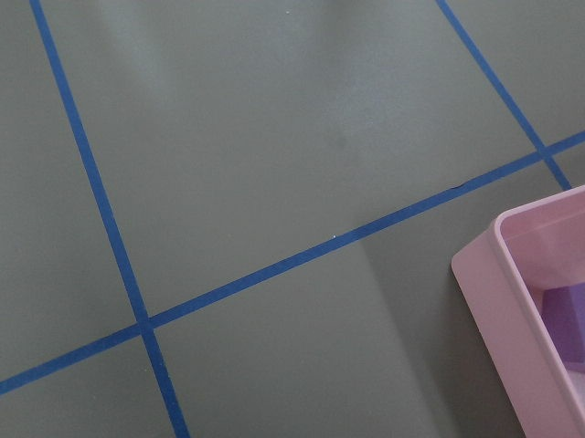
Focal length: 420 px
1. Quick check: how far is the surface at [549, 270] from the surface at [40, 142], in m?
approximately 0.475 m
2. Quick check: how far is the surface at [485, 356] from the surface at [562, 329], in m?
approximately 0.062 m
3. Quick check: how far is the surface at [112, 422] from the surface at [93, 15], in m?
approximately 0.389 m
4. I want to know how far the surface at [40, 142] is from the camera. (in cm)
approximately 39.5 cm
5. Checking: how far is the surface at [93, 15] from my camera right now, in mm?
approximately 435 mm
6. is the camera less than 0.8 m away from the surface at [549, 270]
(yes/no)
yes
